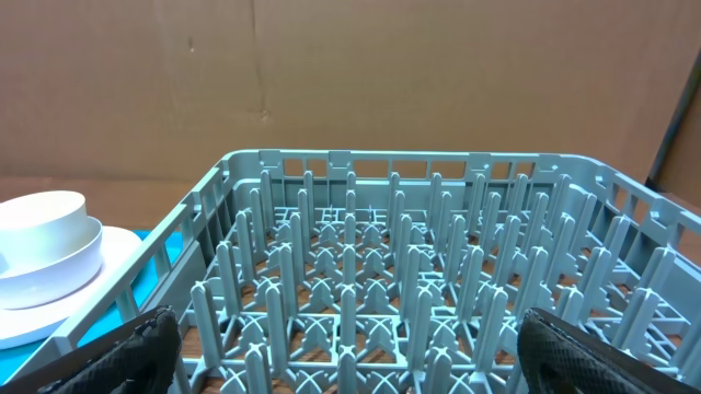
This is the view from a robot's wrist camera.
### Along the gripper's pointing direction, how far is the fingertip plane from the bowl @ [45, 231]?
20.8 centimeters

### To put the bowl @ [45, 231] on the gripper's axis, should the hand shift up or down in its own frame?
down

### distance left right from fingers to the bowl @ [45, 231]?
28.1 centimeters left

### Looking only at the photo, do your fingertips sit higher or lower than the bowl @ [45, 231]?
lower

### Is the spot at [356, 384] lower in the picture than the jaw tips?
yes

